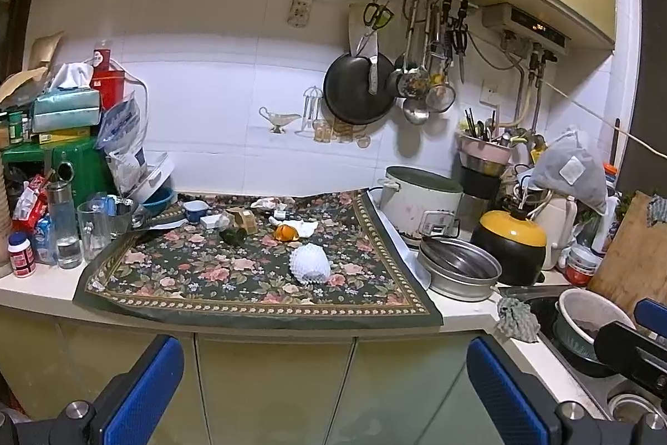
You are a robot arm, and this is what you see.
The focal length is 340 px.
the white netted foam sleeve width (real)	9cm
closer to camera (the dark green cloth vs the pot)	the dark green cloth
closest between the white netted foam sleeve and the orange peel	the white netted foam sleeve
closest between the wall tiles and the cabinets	the cabinets
